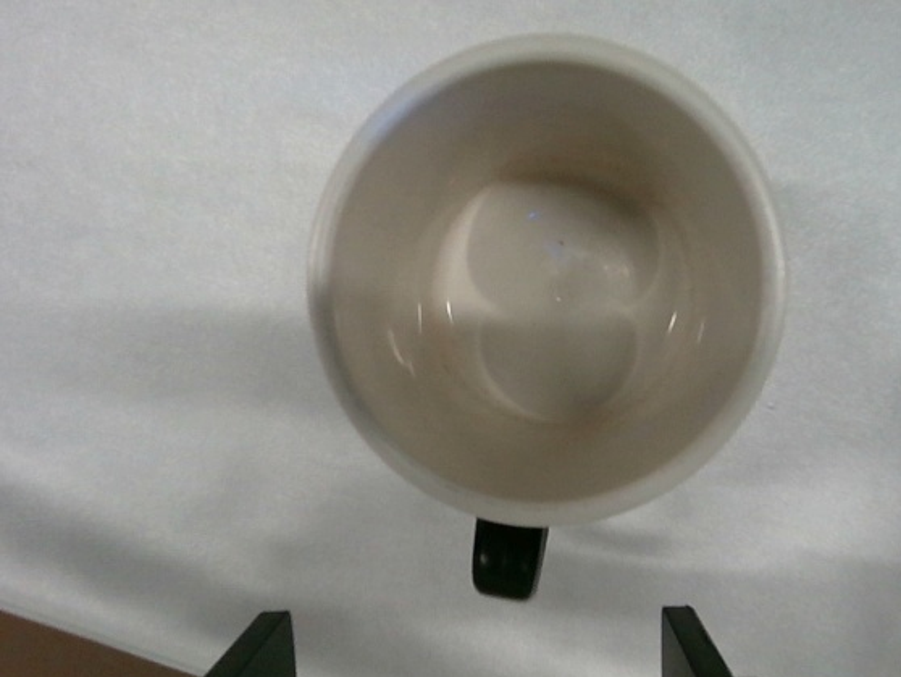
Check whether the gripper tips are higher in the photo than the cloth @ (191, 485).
No.
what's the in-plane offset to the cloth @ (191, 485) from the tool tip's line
Along its own axes, the gripper should go toward the cloth by 108 mm to the left and 18 mm up.
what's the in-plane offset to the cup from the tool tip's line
Along its own axes, the gripper should go toward the cup by 20 mm to the right and 92 mm up.
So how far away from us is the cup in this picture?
In this image, the depth of the cup is roughly 204 mm.
